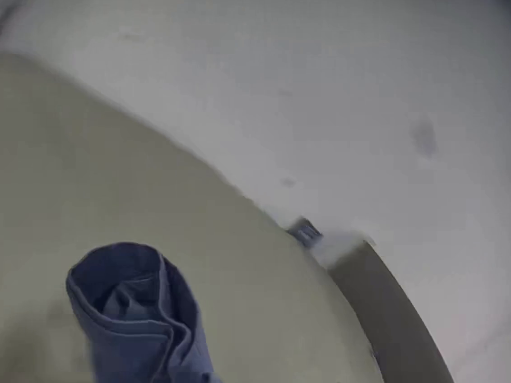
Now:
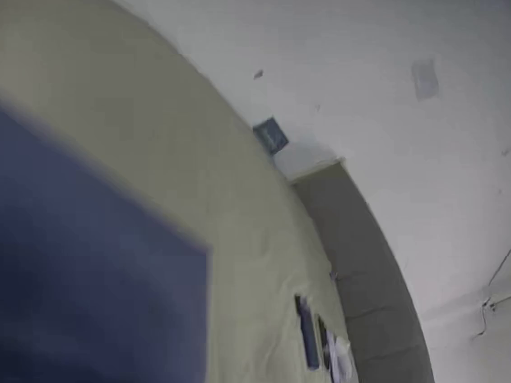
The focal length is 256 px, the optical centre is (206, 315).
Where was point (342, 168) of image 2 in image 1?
[368, 246]
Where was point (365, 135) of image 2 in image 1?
[383, 209]
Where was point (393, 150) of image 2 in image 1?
[410, 213]
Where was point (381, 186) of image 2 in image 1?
[406, 247]
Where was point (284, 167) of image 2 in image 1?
[320, 257]
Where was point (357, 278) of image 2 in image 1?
[393, 348]
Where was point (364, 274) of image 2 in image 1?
[399, 343]
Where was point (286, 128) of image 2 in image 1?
[317, 223]
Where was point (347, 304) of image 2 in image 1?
[388, 373]
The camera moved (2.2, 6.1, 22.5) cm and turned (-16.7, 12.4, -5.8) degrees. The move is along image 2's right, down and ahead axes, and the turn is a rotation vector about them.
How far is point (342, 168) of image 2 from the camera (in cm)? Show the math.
Match in image 1: (368, 246)
Lens distortion: too large to triangulate
Estimated depth ≈ 101.8 cm
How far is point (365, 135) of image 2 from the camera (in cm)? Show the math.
Match in image 1: (383, 209)
Lens distortion: too large to triangulate
Estimated depth ≈ 93.8 cm
